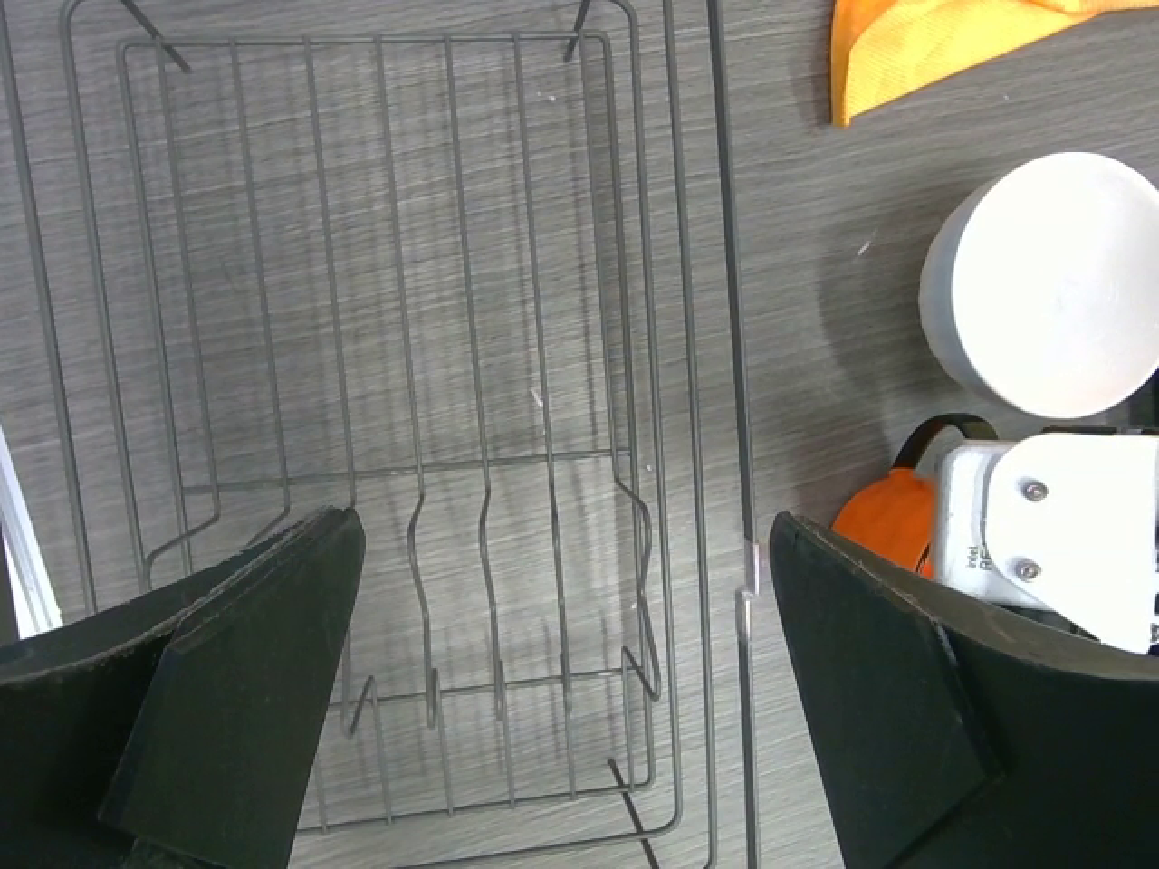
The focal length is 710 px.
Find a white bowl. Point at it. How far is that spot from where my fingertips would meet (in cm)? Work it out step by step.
Where the fingertips would meet: pixel (565, 525), depth ≈ 14.9 cm
White bowl: pixel (1040, 272), depth ≈ 31.7 cm
Ahead = object depth - fingertip depth = 31.7 - 14.9 = 16.8 cm
Right of the fingertips ≈ 21.0 cm
Down from the fingertips ≈ -9.3 cm
Straight-line distance = √(ahead² + right² + down²) = √(16.8² + 21.0² + (-9.3)²) = 28.5 cm
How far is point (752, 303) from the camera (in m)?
0.36
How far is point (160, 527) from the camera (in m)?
0.33
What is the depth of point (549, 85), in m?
0.34
